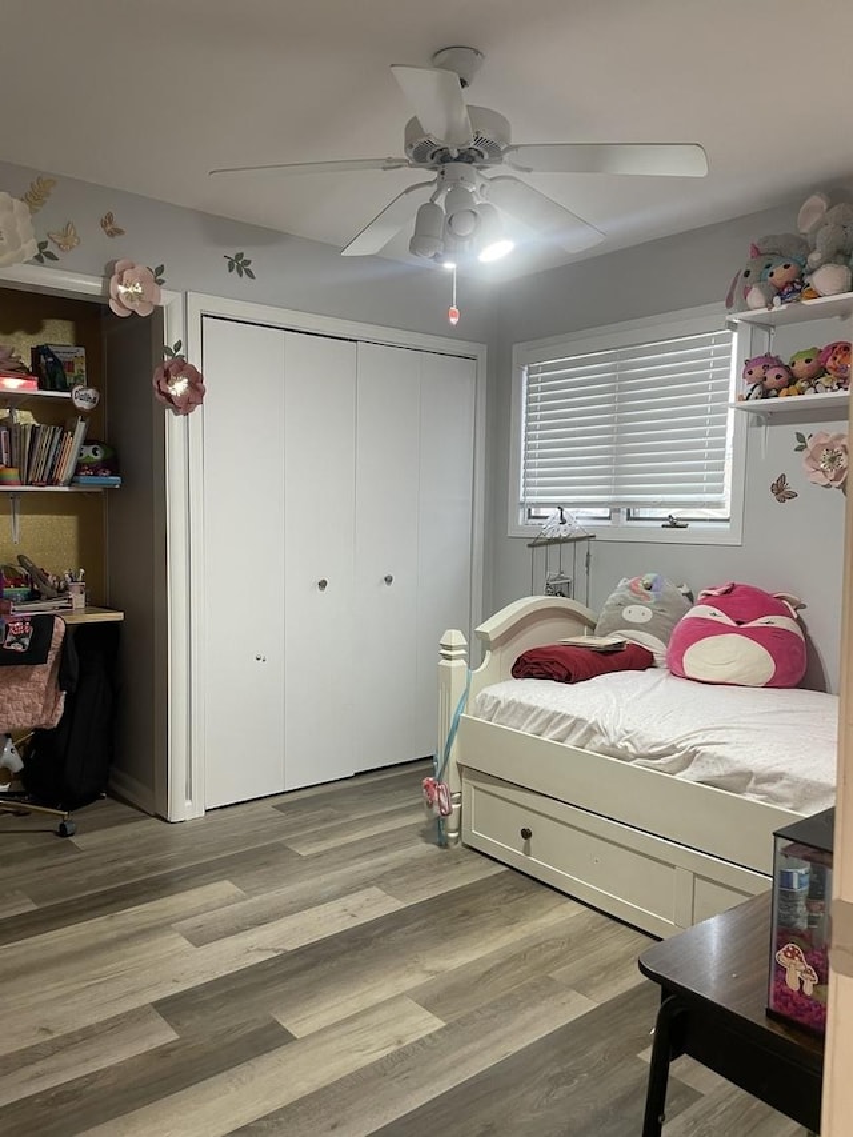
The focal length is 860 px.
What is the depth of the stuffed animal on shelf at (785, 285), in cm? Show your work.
Opposite edges: (784, 259), (784, 305)
Actual span ≈ 16.0 cm
Span in pixels = 305 - 259 = 46 px
Depth = focal length * actual span / span in pixels = 860 * 16.0 / 46 = 299.1 cm
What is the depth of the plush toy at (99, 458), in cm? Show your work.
Opposite edges: (74, 472), (118, 472)
Actual span ≈ 18.2 cm
Span in pixels = 118 - 74 = 44 px
Depth = focal length * actual span / span in pixels = 860 * 18.2 / 44 = 355.7 cm
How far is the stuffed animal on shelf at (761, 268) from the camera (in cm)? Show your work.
Opposite edges: (729, 286), (805, 286)
Actual span ≈ 27.2 cm
Span in pixels = 805 - 729 = 76 px
Depth = focal length * actual span / span in pixels = 860 * 27.2 / 76 = 307.8 cm
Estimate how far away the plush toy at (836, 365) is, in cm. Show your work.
Opposite edges: (839, 341), (834, 390)
Actual span ≈ 16.9 cm
Span in pixels = sqrt((839 - 834)^2 + (390 - 341)^2) = 49 px
Depth = focal length * actual span / span in pixels = 860 * 16.9 / 49 = 296.6 cm
